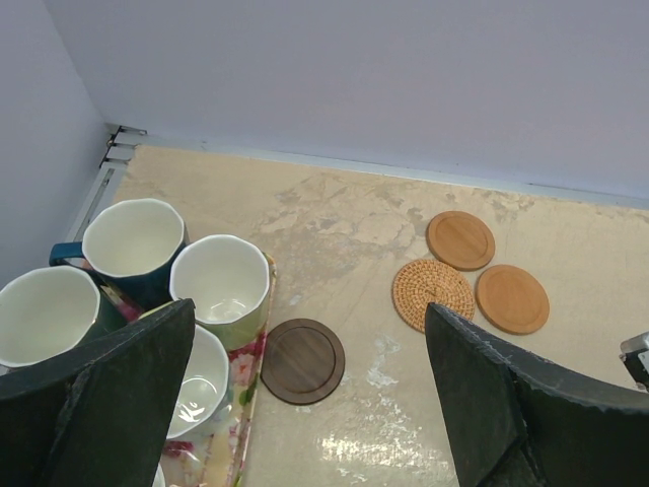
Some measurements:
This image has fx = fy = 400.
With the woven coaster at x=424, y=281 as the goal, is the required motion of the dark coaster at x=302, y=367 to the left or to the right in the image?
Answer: Right.
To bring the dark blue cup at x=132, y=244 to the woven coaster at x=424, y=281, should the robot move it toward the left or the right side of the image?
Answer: Right.
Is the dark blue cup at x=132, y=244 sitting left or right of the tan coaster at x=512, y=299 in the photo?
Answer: Left.
